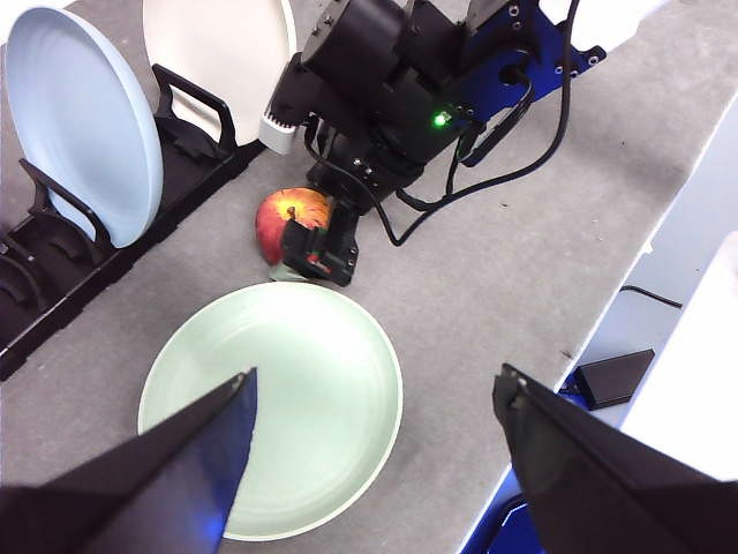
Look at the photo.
With sorted(objs, key=lambda o: o.x), would the plate rack @ (69, 277) appear before or after a detection at the image's centre column?
A: before B: after
A
If I flick the plate rack @ (69, 277) sideways toward whichever left-or-right border of the image is farthest, does it go left or right?
A: right B: left
A
Suppose the planner mirrors the frame horizontally. Which side, left or right, holds the light blue plate @ (85, 127)?
A: left B: right
B
